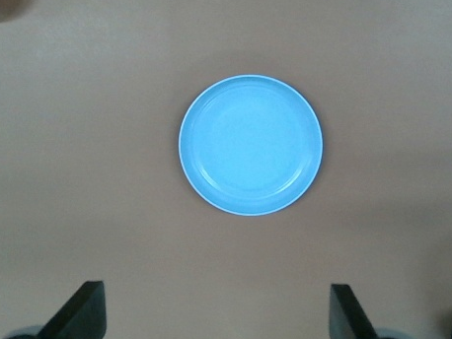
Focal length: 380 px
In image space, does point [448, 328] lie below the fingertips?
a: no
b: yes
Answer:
b: yes
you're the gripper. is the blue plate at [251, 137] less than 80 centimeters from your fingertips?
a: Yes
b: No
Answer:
a: Yes
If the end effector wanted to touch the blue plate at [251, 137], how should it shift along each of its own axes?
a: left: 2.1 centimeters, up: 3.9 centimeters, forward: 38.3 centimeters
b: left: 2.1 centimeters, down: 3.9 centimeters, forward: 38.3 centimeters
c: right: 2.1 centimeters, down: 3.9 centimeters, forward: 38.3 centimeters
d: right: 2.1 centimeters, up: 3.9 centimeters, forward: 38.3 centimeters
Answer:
d: right: 2.1 centimeters, up: 3.9 centimeters, forward: 38.3 centimeters
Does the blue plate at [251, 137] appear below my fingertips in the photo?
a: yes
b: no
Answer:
b: no
